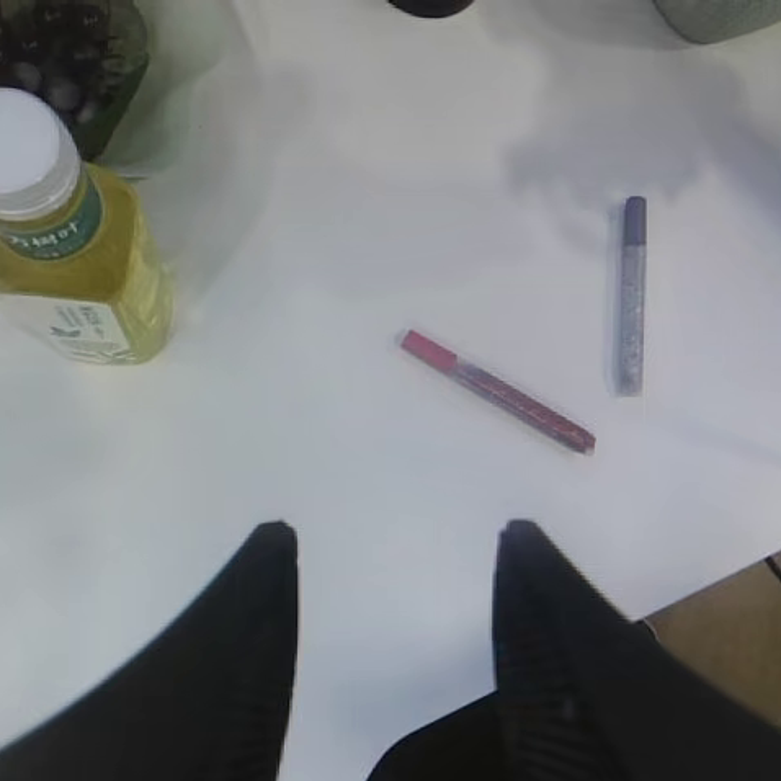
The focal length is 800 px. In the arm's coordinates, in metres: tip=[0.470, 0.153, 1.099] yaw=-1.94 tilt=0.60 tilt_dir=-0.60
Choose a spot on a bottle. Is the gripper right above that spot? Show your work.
Bottle: at (67, 257)
Going straight down, the gripper lands at: (298, 546)
Error right in the picture ≈ -0.099 m
Error up in the picture ≈ 0.112 m
Picture right, in the arm's axes = (cos(yaw), sin(yaw)) = (cos(-1.94), sin(-1.94)) = (-0.361, -0.933)
Picture up, in the arm's axes = (-sin(yaw), cos(yaw)) = (0.933, -0.361)
Move = error right · picture right + error up · picture up = -0.099 · (-0.361, -0.933) + 0.112 · (0.933, -0.361) = (0.140, 0.052) m
New position = tip + move = (0.470, 0.153) + (0.140, 0.052) = (0.610, 0.205) m
Length of the move = √(0.140² + 0.052²) = 0.149 m
Lined up (within 0.02 m)? 0.149 ≥ 0.02, so no
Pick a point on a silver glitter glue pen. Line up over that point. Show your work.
Silver glitter glue pen: at (634, 224)
Going straight down, the gripper lands at: (298, 546)
Error right in the picture ≈ 0.208 m
Error up in the picture ≈ 0.202 m
Picture right, in the arm's axes = (cos(yaw), sin(yaw)) = (cos(-1.94), sin(-1.94)) = (-0.361, -0.933)
Picture up, in the arm's axes = (-sin(yaw), cos(yaw)) = (0.933, -0.361)
Move = error right · picture right + error up · picture up = 0.208 · (-0.361, -0.933) + 0.202 · (0.933, -0.361) = (0.113, -0.267) m
New position = tip + move = (0.470, 0.153) + (0.113, -0.267) = (0.583, -0.114) m
Length of the move = √(0.113² + (-0.267)²) = 0.290 m
Lined up before moving (within 0.02 m)? 0.290 ≥ 0.02, so no
